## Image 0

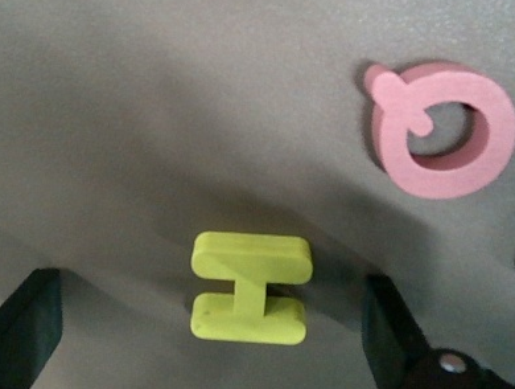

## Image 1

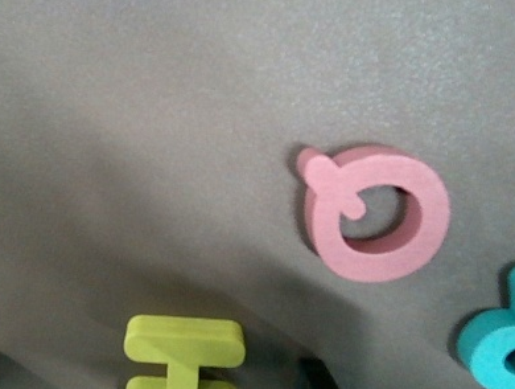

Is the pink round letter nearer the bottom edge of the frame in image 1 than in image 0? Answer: Yes
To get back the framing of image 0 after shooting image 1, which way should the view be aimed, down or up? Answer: Down
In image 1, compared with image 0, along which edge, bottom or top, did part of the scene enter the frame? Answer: Top
